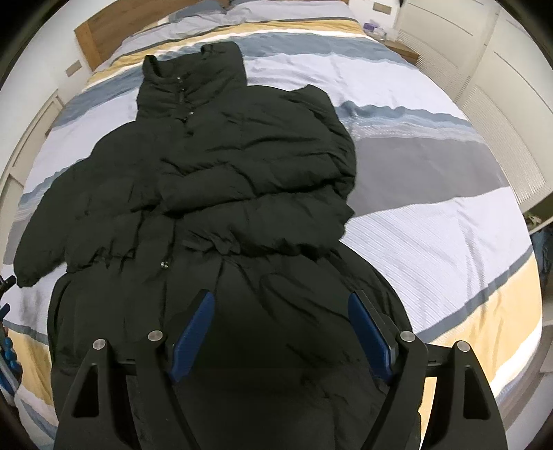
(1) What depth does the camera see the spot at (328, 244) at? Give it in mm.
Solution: 209 millimeters.
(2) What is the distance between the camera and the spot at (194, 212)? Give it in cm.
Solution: 23.1 centimeters.
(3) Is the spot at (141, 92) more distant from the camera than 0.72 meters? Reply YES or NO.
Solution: NO.
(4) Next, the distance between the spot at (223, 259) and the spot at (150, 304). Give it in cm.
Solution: 9.5 centimeters.
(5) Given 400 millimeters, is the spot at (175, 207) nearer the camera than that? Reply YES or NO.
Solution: YES.
